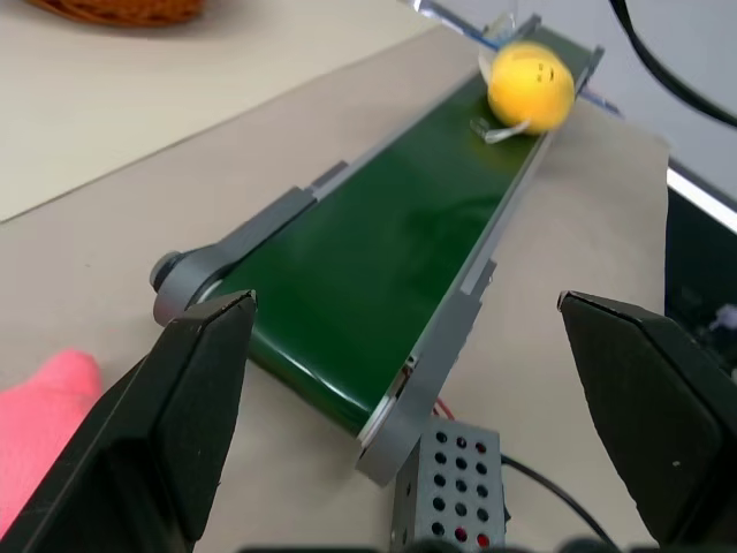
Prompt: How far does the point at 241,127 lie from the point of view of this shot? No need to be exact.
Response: 0.35m.

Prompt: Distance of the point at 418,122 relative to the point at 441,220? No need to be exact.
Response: 0.10m.

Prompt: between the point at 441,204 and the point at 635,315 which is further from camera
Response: The point at 441,204.

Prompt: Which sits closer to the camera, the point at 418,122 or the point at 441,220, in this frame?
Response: The point at 441,220.

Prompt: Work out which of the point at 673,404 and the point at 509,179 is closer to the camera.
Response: The point at 673,404.

